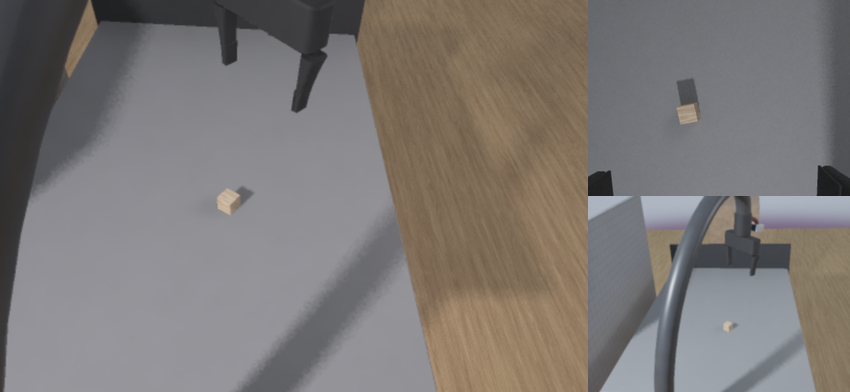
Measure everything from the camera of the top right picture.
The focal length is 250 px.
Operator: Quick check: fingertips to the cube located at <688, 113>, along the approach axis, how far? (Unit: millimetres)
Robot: 256
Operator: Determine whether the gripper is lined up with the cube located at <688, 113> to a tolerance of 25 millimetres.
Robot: Nope
